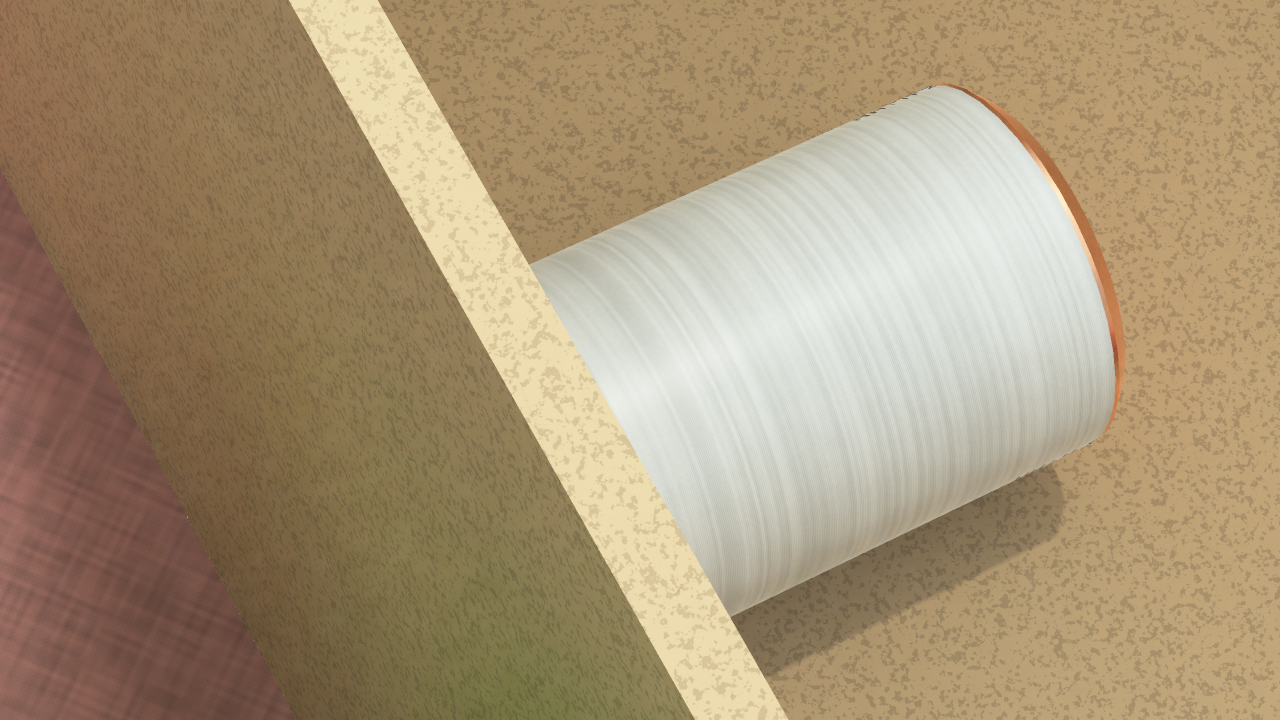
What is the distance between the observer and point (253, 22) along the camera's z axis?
26.99 inches

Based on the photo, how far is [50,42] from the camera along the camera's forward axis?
0.807 metres

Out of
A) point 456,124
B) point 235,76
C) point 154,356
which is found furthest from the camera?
point 456,124

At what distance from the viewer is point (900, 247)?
824mm

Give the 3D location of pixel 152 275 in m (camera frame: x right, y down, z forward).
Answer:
(-0.086, -0.015, 0.810)

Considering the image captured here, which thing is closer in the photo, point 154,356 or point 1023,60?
point 154,356

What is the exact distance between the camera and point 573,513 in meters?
0.642

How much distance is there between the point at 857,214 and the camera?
0.826 m

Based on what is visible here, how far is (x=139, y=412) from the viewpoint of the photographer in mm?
866

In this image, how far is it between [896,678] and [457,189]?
24.3 cm

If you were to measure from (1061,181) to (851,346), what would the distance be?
0.175 feet

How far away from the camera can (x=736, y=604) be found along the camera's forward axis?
2.723ft

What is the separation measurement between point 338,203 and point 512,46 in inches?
9.08

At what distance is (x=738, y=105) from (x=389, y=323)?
0.238 metres

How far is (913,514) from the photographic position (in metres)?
0.839

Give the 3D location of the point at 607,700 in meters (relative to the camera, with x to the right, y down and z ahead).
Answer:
(-0.005, 0.049, 0.665)

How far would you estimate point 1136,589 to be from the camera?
34.86 inches

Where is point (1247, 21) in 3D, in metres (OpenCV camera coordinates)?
(0.124, -0.069, 0.938)

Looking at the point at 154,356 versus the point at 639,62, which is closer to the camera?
the point at 154,356

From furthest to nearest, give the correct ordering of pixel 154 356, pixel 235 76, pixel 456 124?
pixel 456 124, pixel 154 356, pixel 235 76

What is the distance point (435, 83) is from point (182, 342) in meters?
0.115

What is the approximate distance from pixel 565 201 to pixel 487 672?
199mm
